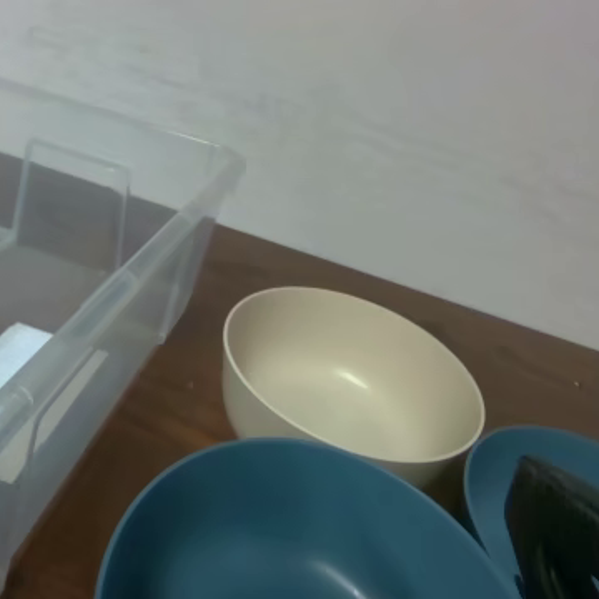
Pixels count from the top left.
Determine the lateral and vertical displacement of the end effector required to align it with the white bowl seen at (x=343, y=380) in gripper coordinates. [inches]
3.0 in right; 6.3 in down.
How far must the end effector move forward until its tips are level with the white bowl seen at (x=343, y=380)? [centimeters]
28.0 cm.
